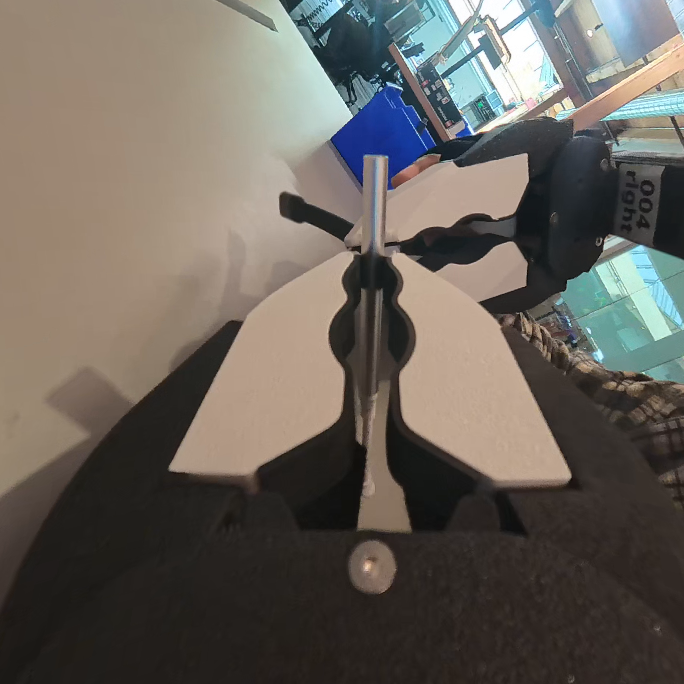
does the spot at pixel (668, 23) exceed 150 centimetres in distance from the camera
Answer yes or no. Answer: yes
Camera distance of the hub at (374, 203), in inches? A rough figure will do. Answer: Roughly 5 inches from the viewpoint.
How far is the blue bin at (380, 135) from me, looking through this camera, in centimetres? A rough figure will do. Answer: It's roughly 49 centimetres from the lens.
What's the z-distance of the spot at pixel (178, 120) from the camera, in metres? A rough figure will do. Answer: Its depth is about 0.26 metres.
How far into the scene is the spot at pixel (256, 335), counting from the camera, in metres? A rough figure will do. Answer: It's about 0.09 metres away.
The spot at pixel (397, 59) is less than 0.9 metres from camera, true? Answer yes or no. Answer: no
